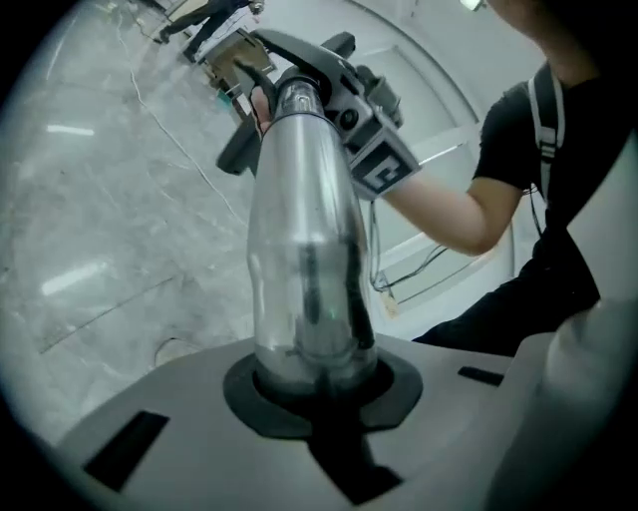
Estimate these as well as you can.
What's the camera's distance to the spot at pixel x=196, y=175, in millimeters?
About 502 mm.
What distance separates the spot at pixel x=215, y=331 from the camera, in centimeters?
About 33.9 cm.
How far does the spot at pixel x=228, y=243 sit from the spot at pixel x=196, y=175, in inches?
About 13.5 in.
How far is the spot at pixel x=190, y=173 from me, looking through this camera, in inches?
About 18.5 in.
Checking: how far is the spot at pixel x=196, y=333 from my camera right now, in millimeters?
About 289 mm.
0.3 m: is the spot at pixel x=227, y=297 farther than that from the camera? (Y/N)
Y.
